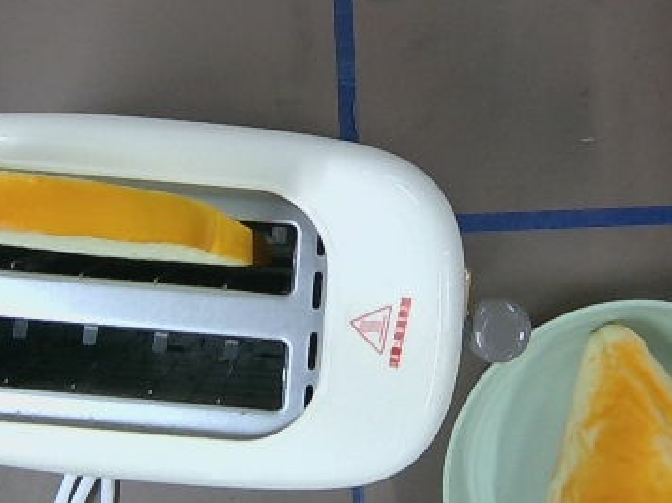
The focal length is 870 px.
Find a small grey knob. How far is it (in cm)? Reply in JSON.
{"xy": [496, 325], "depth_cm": 31.9}
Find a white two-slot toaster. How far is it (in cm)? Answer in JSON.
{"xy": [297, 370], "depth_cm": 30.8}
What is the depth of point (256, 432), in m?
0.31
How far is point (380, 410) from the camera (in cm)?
30.4
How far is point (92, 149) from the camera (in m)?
0.31
